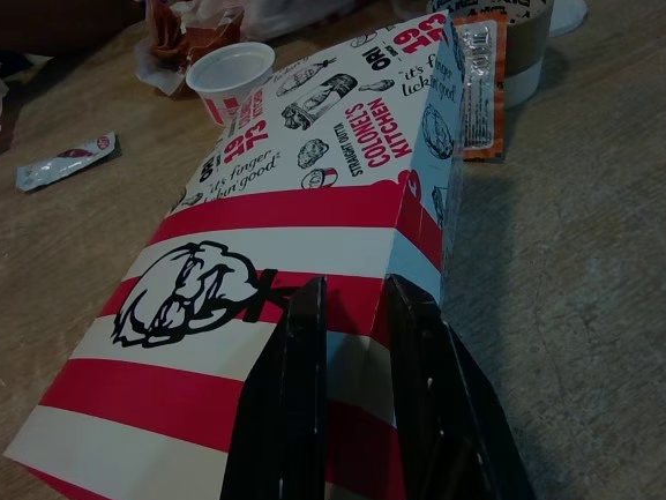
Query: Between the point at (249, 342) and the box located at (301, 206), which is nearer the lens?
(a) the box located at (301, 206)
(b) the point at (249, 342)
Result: b
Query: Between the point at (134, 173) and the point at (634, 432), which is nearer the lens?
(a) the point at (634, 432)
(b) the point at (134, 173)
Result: a
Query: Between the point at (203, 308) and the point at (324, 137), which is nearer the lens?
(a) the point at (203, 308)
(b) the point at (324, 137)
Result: a
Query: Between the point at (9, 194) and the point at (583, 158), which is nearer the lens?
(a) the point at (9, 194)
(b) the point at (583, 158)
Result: b
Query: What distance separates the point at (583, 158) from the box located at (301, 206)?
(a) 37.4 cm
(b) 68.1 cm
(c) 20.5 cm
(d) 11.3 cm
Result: c
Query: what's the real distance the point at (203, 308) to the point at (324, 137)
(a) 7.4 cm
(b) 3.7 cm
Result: a
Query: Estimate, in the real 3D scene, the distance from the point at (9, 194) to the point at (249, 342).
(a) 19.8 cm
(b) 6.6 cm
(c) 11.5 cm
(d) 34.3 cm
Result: d
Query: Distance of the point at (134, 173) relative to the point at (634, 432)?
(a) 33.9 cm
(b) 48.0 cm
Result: a
